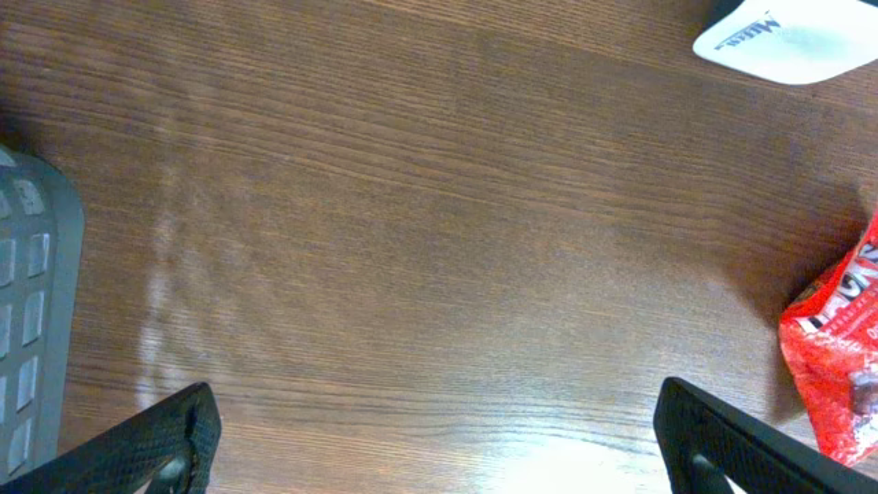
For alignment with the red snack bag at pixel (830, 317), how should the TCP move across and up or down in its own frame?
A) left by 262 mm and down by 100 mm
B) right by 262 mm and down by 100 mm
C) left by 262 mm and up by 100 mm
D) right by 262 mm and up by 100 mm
B)

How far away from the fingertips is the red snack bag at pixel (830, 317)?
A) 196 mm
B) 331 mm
B)

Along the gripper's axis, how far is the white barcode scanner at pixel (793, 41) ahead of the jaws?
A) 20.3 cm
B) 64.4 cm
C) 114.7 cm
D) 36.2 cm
A)

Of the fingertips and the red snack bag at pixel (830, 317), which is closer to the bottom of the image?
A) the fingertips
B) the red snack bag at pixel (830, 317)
A)

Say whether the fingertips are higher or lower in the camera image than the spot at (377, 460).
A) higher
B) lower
A)

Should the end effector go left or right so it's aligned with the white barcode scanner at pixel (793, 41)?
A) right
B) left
A)

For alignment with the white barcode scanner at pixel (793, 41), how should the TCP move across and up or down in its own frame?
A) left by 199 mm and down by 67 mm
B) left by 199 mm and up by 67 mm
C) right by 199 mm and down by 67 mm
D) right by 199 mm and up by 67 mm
D)

